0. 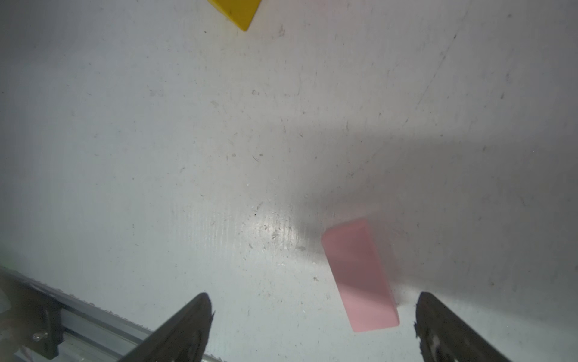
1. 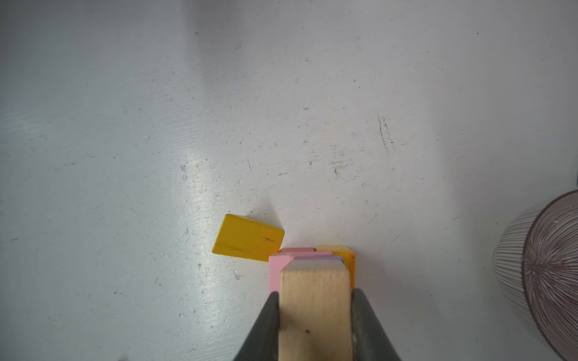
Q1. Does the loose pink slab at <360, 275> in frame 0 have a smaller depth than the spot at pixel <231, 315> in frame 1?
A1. Yep

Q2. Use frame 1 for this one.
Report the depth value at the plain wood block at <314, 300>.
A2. 8.4 centimetres

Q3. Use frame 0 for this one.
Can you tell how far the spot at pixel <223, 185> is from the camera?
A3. 15.0 centimetres

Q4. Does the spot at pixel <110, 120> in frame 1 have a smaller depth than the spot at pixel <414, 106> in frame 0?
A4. Nope

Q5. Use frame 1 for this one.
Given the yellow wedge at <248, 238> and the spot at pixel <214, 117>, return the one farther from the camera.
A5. The spot at pixel <214, 117>

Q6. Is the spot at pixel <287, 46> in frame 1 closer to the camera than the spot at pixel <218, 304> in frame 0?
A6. Nope

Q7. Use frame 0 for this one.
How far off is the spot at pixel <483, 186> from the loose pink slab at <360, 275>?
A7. 8.1 centimetres

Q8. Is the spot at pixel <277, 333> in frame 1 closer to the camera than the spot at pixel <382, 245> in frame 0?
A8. Yep

